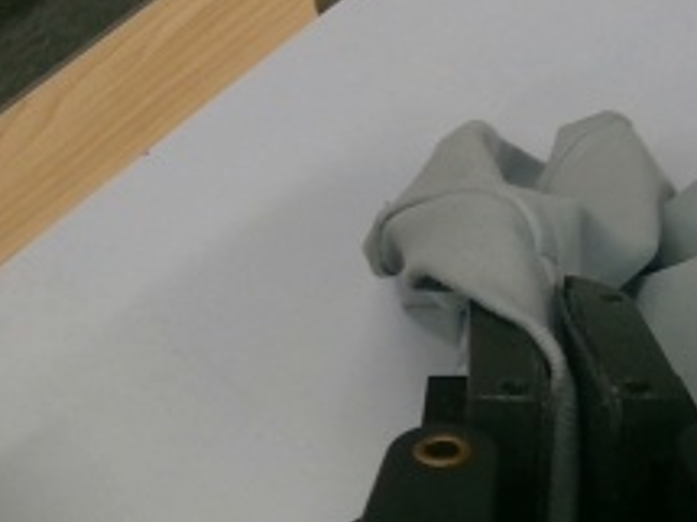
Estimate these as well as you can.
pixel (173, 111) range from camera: 405 mm
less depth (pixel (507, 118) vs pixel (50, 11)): pixel (507, 118)
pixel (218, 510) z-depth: 304 mm
